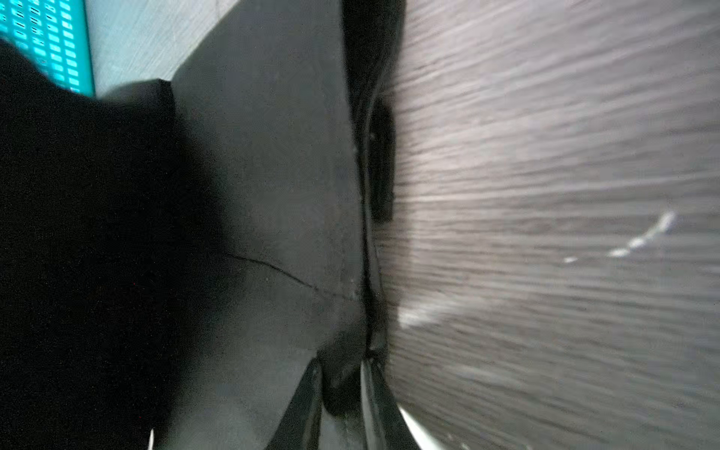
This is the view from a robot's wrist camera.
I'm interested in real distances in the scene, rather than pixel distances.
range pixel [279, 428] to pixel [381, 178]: 0.072 m
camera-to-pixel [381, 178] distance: 0.084 m
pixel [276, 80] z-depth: 0.086 m
